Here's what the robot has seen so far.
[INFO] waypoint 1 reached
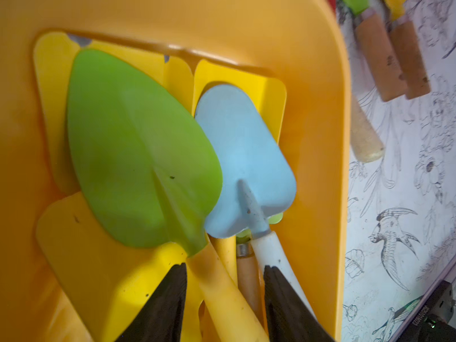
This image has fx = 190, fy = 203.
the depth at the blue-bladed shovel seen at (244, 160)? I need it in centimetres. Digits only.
12.6

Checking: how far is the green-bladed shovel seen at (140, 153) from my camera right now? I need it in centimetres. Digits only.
10.1

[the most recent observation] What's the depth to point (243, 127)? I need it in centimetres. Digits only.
12.3

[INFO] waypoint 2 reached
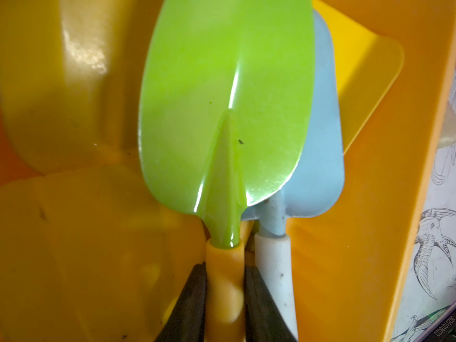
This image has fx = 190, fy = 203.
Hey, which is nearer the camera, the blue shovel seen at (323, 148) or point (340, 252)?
blue shovel seen at (323, 148)

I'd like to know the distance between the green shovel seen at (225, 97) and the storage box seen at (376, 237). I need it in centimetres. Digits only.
9.0

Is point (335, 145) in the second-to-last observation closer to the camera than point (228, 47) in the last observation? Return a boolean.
false

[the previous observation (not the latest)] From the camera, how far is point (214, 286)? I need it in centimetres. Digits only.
10.4

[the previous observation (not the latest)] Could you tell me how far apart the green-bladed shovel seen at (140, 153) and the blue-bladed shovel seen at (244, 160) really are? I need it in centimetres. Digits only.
6.2

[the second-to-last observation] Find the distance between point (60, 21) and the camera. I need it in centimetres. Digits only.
8.4

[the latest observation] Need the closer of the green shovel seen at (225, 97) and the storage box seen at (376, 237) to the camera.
green shovel

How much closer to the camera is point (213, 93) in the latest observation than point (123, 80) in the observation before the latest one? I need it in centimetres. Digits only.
2.8

